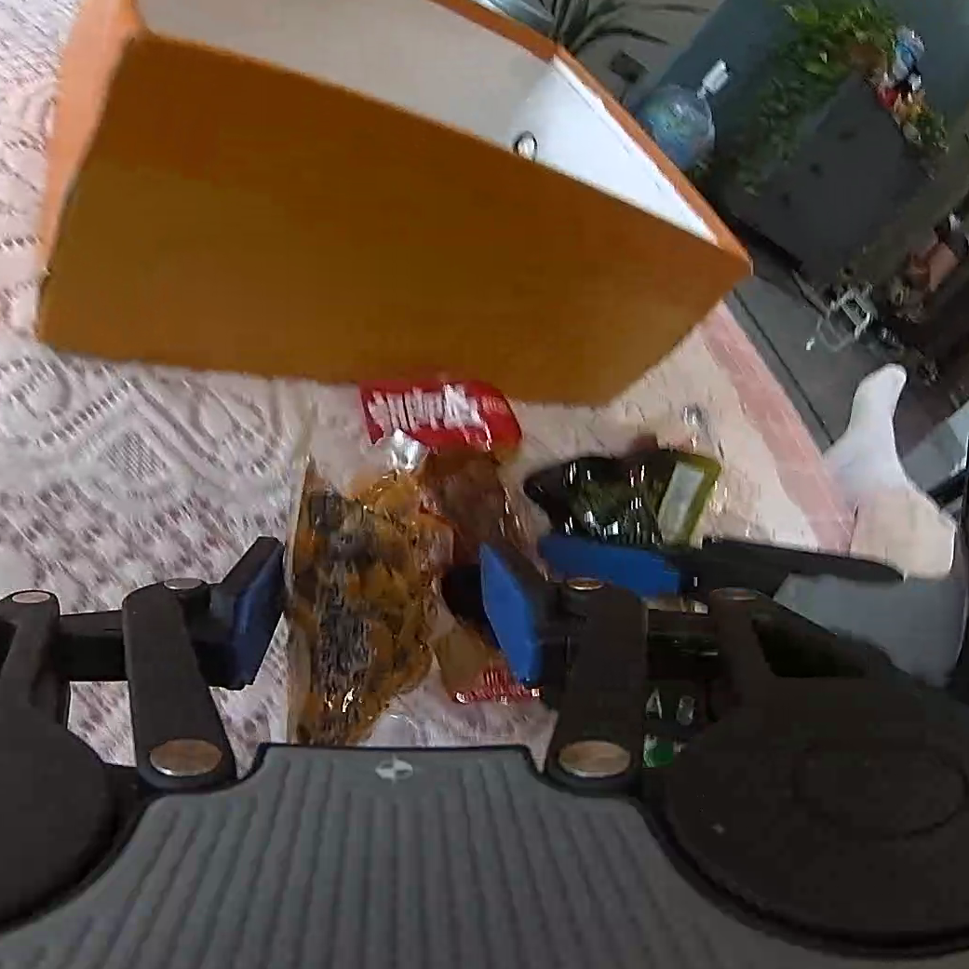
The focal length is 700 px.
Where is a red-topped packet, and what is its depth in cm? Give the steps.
Pixel: (438, 413)
Edge pixels: (363, 413), (515, 417)
Span in pixels = √((515 - 363)² + (417 - 413)²) = 152 px
Actual span ≈ 6.2 cm
Depth = focal length × actual span / span in pixels = 700 × 6.2 / 152 = 28.6 cm
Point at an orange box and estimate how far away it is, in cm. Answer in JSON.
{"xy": [289, 179], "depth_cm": 17.9}
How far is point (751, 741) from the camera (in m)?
0.058
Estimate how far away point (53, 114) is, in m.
0.277
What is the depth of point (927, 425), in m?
3.378
